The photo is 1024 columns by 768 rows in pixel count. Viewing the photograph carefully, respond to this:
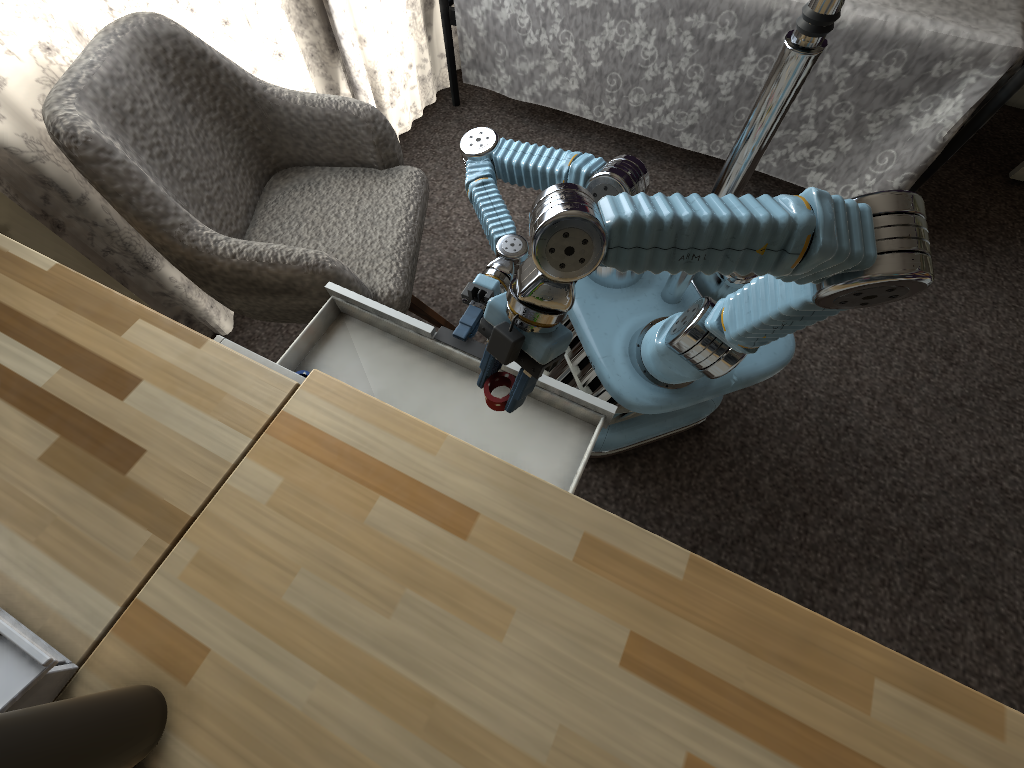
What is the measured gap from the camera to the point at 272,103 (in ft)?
3.498

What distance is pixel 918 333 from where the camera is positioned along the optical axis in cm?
151.8

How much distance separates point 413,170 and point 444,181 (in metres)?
0.710

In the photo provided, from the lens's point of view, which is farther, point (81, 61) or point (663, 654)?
point (81, 61)

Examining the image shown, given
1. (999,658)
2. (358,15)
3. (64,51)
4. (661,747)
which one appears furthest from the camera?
(358,15)

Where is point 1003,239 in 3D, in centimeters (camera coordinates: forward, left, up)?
(169.9, -194.2, 57.1)

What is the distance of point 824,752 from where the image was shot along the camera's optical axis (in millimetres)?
446

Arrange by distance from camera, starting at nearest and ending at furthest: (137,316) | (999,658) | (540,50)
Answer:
(137,316), (999,658), (540,50)

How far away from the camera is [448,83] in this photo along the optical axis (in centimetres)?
214.0

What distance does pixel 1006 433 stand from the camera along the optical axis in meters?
1.358

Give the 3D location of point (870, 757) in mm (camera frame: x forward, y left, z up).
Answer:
(443, -370, -385)

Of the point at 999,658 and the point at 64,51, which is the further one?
the point at 999,658

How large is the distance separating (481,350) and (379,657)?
51.4 centimetres

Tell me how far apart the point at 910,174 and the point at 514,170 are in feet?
4.518

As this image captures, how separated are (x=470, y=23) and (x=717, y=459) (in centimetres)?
192.2

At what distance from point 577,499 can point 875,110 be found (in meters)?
1.725

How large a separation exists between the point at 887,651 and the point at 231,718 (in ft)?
2.383

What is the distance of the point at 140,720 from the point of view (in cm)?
42.9

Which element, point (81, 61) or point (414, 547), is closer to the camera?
point (414, 547)

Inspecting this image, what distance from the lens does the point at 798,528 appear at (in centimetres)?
124.2

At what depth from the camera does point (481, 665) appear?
1.578ft

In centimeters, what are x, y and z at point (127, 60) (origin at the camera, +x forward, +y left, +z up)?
(84.5, 75.6, 63.6)

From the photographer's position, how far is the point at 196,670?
481mm
